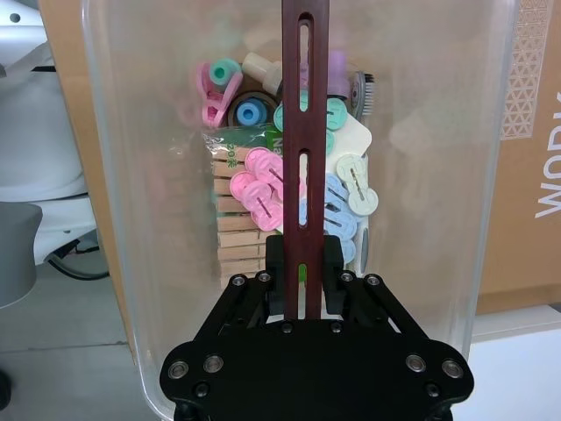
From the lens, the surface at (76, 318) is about 91 centimeters away.
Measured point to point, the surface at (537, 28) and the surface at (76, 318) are 108 centimeters apart.
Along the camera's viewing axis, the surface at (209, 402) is 10 centimeters out.
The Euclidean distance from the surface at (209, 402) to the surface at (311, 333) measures 4 centimeters.
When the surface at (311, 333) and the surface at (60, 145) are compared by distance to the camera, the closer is the surface at (311, 333).
